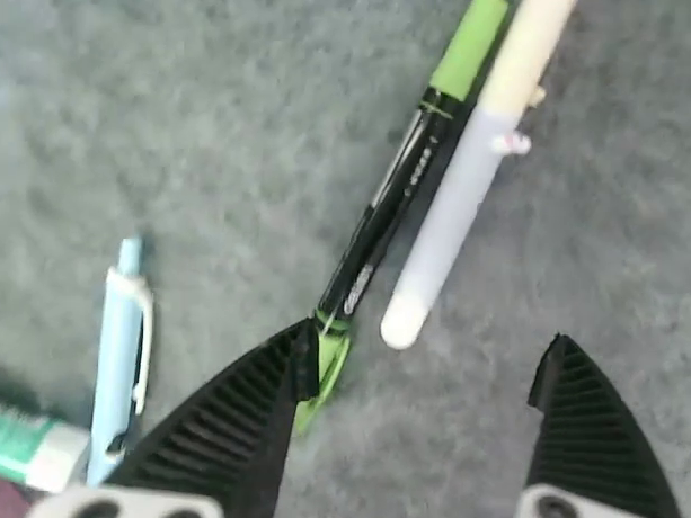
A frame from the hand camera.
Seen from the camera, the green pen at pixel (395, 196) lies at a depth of 14.9 cm.
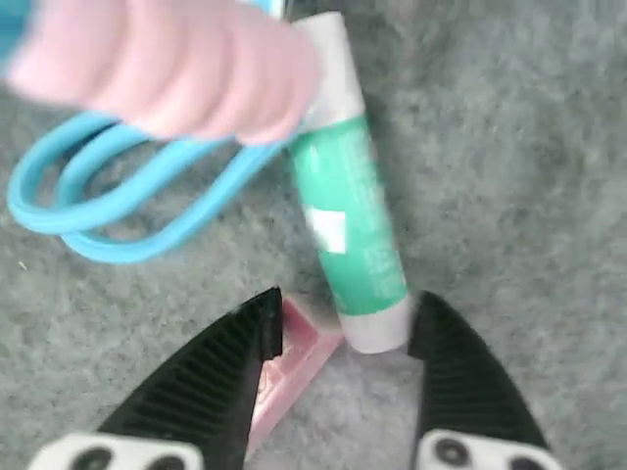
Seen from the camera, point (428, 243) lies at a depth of 12.9 cm.
